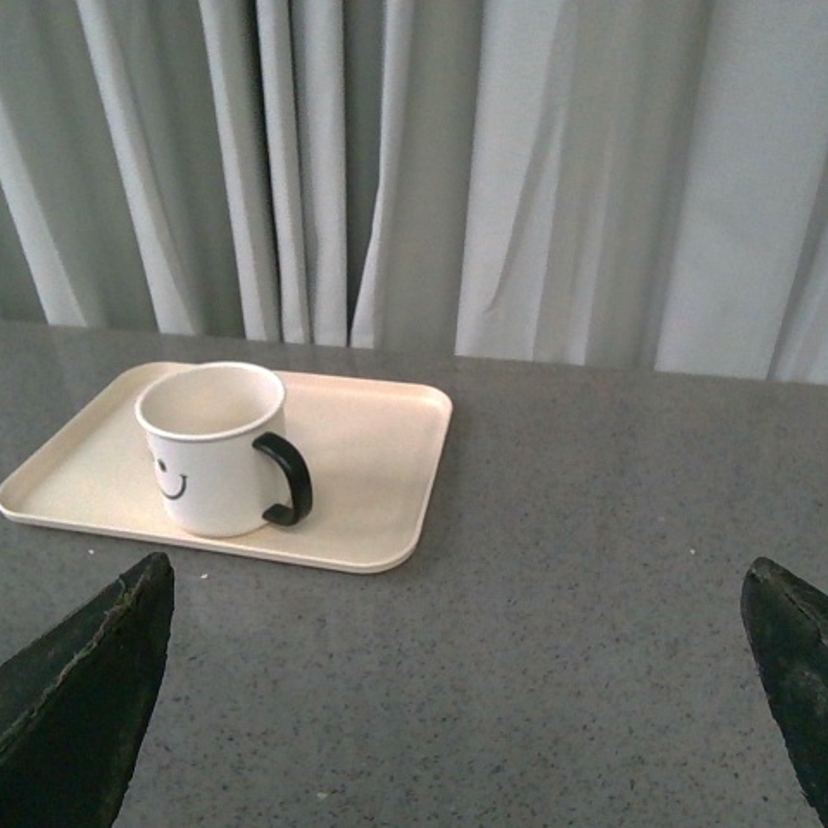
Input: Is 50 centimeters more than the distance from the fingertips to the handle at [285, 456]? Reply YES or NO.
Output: YES
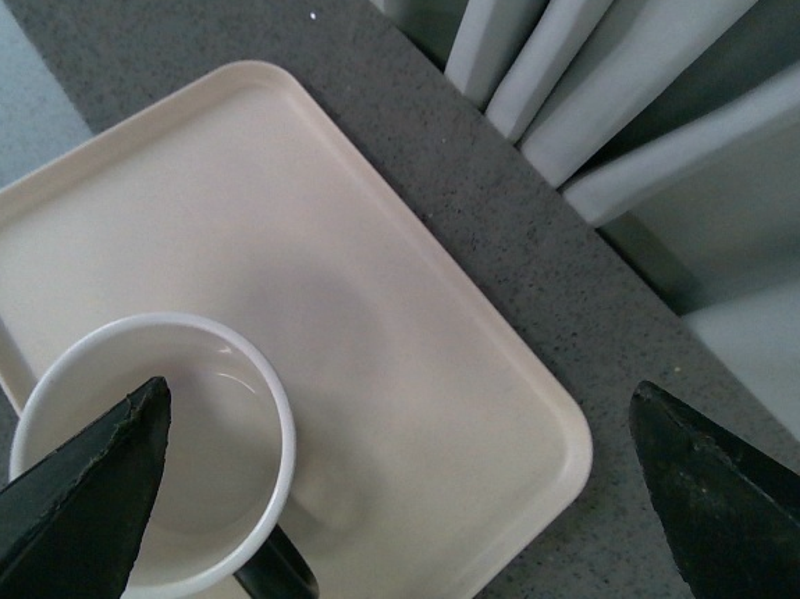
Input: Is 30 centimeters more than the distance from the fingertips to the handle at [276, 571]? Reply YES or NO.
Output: YES
